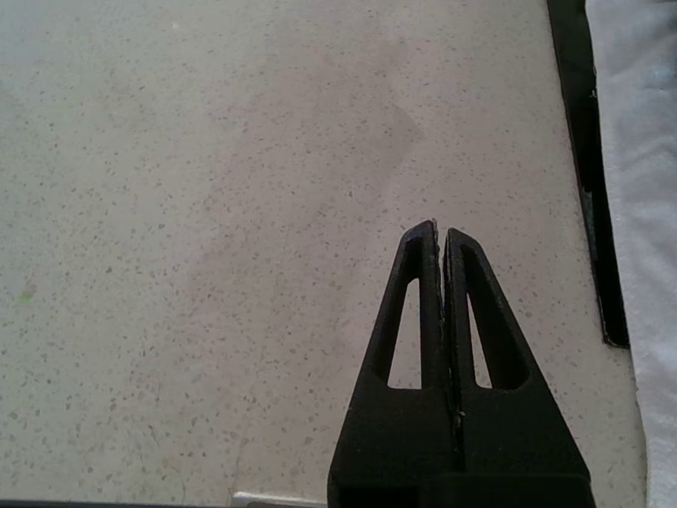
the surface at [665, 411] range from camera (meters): 0.27
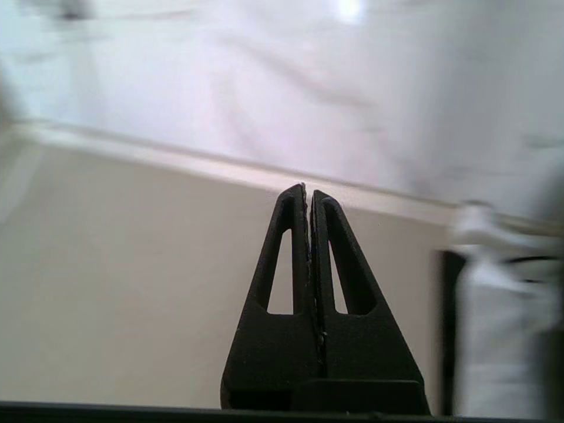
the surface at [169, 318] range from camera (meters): 0.48
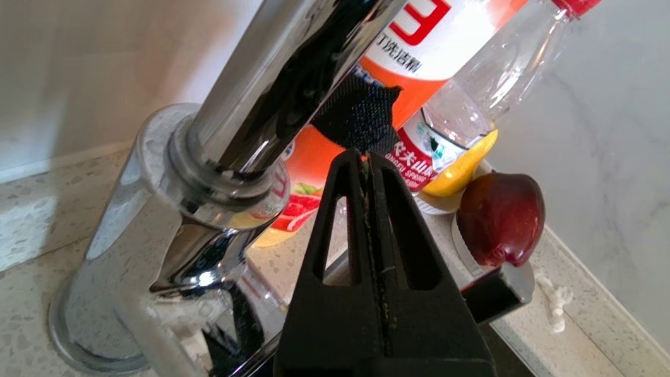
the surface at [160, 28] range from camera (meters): 0.14
